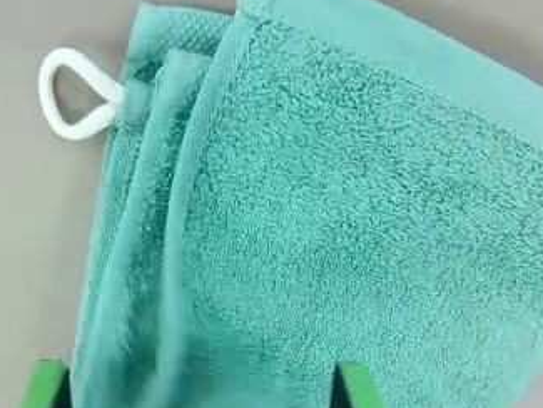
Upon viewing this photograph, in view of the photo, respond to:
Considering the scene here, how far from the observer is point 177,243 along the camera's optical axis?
18.4cm

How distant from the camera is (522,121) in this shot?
0.179 meters

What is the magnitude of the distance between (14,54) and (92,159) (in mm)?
43

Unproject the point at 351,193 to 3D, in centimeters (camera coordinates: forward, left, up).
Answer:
(18.3, -2.4, 0.3)

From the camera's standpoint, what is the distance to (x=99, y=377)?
19.4 centimetres

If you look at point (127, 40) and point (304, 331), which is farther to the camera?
point (304, 331)

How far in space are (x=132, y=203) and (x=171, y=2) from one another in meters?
0.063

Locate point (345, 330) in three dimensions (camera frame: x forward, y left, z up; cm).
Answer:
(20.2, -2.5, -4.3)

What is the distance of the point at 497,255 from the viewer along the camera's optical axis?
19.5cm

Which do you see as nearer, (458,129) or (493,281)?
(458,129)

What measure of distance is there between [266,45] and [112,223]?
76 mm

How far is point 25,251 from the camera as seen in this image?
0.201m

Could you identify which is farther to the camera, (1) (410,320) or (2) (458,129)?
(1) (410,320)

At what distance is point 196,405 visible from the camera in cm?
19.8

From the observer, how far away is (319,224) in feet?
0.611

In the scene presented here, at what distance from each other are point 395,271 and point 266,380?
58 mm

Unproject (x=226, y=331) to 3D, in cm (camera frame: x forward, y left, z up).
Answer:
(19.9, 1.5, -4.3)

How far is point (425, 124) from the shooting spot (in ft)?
0.581

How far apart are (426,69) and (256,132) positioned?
5.4 centimetres

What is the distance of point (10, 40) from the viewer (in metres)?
0.173

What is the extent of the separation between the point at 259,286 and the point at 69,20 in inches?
4.07
